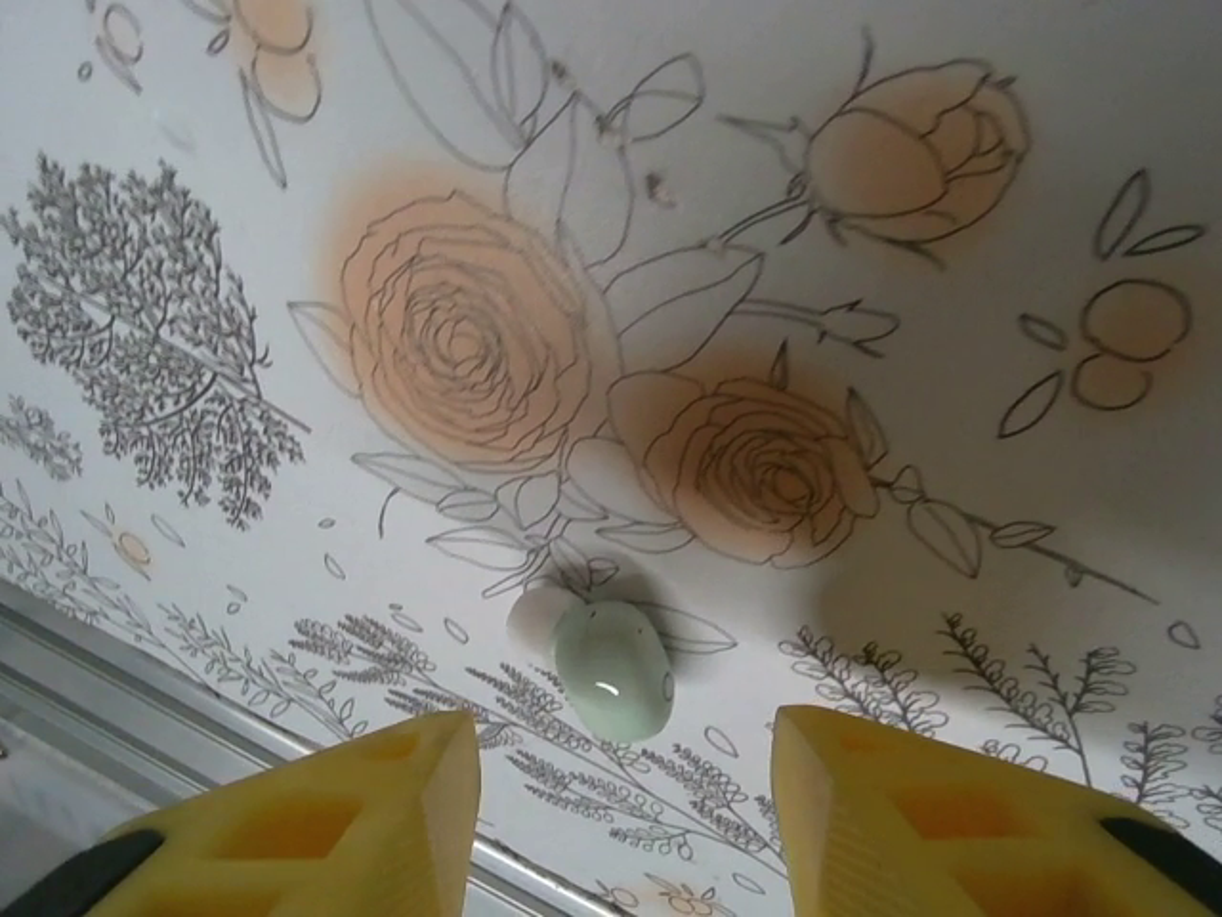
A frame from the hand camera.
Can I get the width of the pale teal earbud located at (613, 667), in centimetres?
1.4 cm

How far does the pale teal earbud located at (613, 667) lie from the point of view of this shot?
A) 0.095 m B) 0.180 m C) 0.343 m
A)

